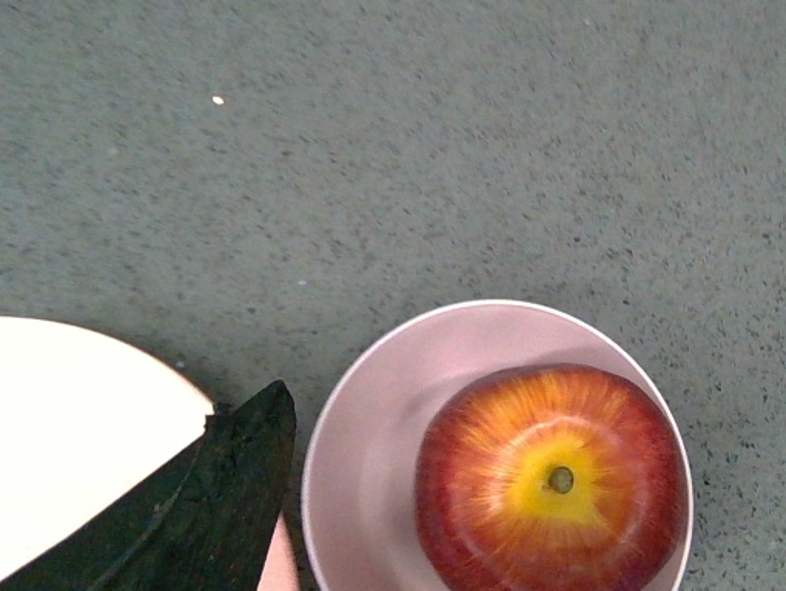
Prompt: In an upside-down mirrored copy of this picture, flipped only top to bottom, which half holds the part of the plate at <93, 412>: left or right?
Response: left

Prompt: To tow the apple further from the centre of the photo, which side of it should the rope be tied to, left or right?
Response: right

Prompt: To tow the plate at <93, 412> further from the centre of the photo, which side of it should the rope be tied to, left or right?
Response: left

